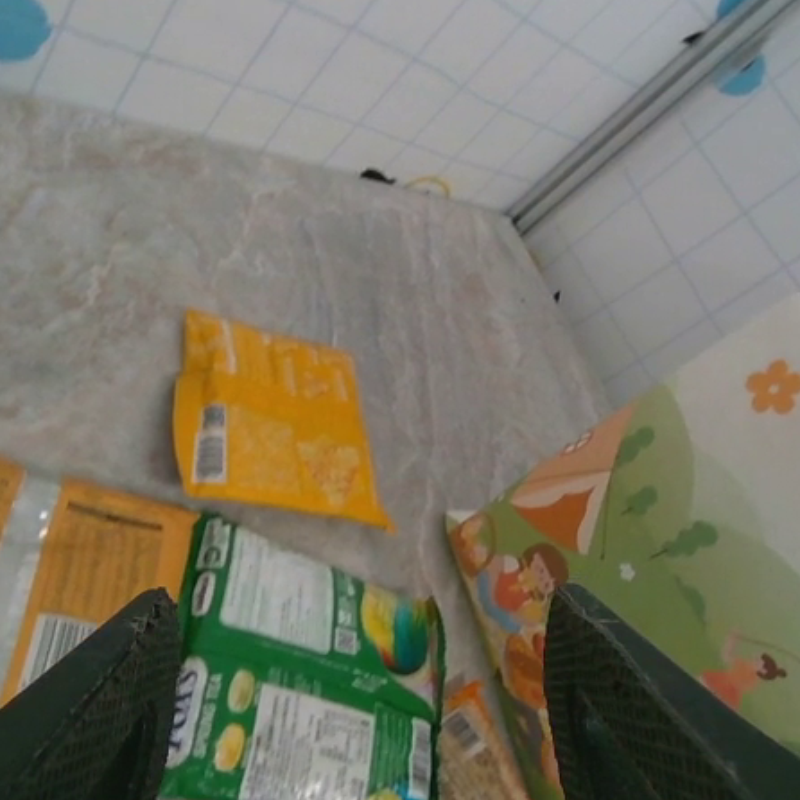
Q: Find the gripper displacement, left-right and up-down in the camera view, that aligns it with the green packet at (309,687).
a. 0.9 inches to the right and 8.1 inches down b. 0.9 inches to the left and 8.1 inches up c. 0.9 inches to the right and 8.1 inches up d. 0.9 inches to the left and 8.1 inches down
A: d
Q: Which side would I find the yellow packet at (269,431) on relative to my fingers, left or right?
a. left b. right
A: a
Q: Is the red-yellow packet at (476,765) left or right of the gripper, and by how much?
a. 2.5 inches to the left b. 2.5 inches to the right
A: b
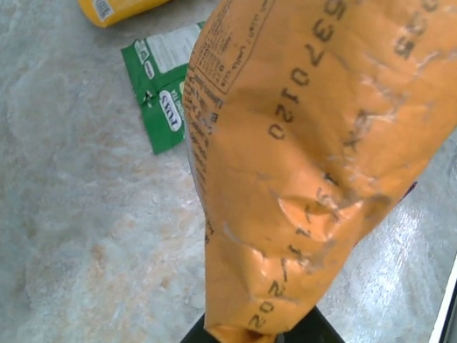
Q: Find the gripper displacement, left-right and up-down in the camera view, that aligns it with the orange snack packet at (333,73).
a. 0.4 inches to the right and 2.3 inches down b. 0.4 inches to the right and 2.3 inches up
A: b
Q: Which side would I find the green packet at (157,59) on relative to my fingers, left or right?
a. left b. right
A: a
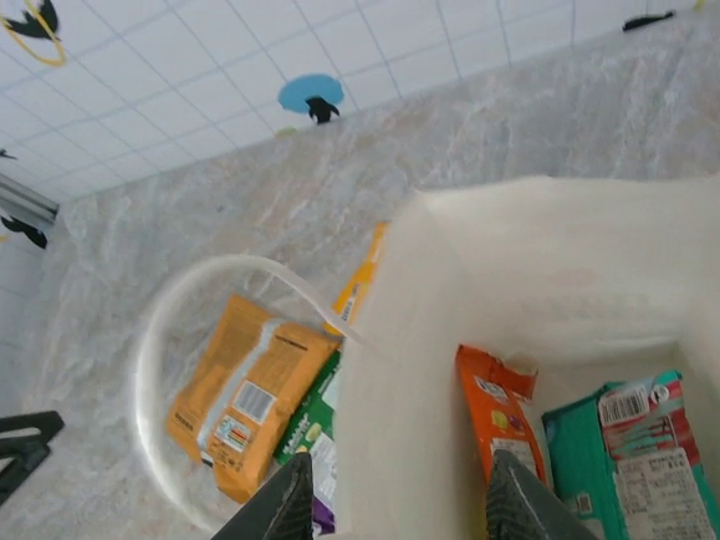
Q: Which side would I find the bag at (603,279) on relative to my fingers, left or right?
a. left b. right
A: b
